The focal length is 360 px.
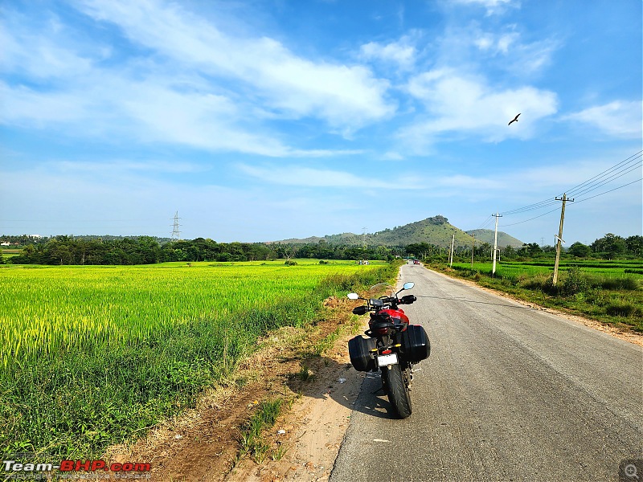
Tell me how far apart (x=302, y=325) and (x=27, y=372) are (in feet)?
20.0

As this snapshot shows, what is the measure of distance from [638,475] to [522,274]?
78.3 feet

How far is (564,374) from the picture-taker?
18.0 ft

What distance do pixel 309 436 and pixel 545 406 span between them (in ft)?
9.46

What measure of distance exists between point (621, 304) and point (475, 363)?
9.43 metres

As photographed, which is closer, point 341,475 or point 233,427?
point 341,475

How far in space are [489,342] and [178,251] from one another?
72.1m

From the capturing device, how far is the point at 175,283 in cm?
2130

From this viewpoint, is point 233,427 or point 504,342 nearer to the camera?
point 233,427

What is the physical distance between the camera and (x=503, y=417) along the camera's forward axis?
408 cm

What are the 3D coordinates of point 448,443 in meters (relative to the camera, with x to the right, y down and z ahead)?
(1.25, 1.99, 3.54)

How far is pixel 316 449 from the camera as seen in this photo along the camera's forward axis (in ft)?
11.6

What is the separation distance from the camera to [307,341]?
809cm

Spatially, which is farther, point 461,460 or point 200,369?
point 200,369

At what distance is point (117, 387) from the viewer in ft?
14.4

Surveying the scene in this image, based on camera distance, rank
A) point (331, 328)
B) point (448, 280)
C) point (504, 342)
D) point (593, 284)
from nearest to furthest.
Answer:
point (504, 342) < point (331, 328) < point (593, 284) < point (448, 280)

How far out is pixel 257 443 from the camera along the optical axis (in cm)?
352

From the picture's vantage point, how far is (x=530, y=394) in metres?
4.75

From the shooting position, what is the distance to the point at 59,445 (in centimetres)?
325

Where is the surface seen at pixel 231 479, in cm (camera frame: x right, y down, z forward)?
(-76, 202, 306)

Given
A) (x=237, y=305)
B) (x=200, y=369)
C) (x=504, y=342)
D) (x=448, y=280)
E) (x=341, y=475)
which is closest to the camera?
(x=341, y=475)

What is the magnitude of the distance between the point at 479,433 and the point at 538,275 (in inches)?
807

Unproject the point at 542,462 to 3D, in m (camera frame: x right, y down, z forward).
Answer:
(1.95, 1.96, 3.19)
